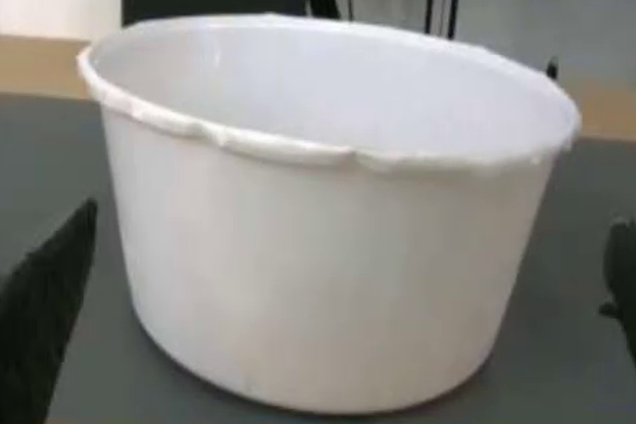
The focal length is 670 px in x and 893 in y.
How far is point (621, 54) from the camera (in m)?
3.159
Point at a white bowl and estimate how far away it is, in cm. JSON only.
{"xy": [331, 181], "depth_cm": 22.7}
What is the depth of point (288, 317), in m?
0.253
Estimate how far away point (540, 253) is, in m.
0.418
